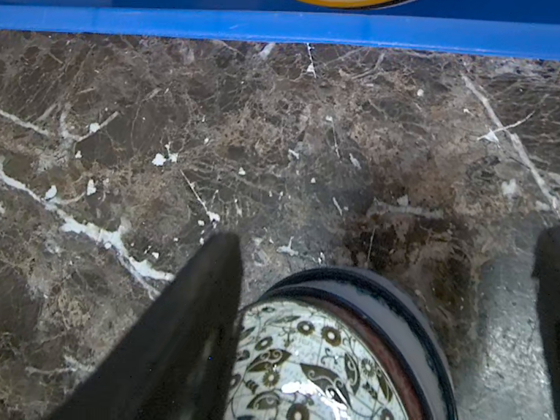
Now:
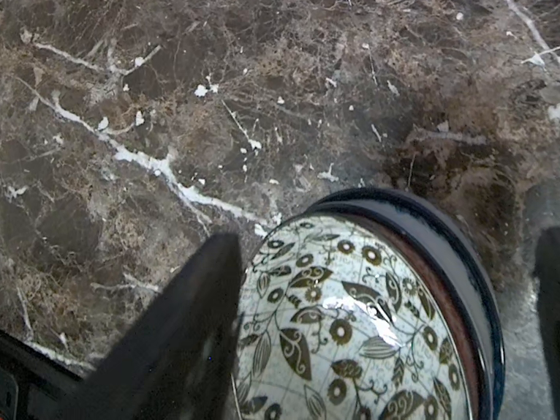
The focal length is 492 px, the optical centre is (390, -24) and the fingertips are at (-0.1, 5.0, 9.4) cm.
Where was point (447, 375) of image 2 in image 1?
out of view
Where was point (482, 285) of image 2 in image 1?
[438, 366]
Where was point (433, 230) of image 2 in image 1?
[392, 310]
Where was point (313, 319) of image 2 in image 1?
[270, 404]
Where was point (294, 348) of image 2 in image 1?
out of view
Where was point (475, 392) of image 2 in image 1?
out of view
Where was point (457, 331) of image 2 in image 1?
[414, 414]
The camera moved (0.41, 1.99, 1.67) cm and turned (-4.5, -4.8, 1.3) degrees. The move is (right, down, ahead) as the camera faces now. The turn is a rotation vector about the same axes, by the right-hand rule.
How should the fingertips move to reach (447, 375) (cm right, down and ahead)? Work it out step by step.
Match in image 1: out of view, so can't triangulate
Depth by eye ≈ 21.6 cm
Right of the camera ≈ 2.5 cm
Down from the camera ≈ 16.4 cm
From the fingertips = (right, down, depth) - fingertips = (2.5, 16.4, 21.6) - (-0.1, 5.0, 9.4) = (2.6, 11.4, 12.2) cm
Would the fingertips close on that exact spot? no
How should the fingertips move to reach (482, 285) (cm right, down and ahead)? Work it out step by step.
Match in image 1: (438, 366)
Lens distortion: small, but non-square pixels can throw off triangulation
Depth by eye ≈ 20.9 cm
Right of the camera ≈ 3.9 cm
Down from the camera ≈ 12.3 cm
From the fingertips = (right, down, depth) - fingertips = (3.9, 12.3, 20.9) - (-0.1, 5.0, 9.4) = (4.0, 7.3, 11.5) cm
Would the fingertips close on that exact spot? no
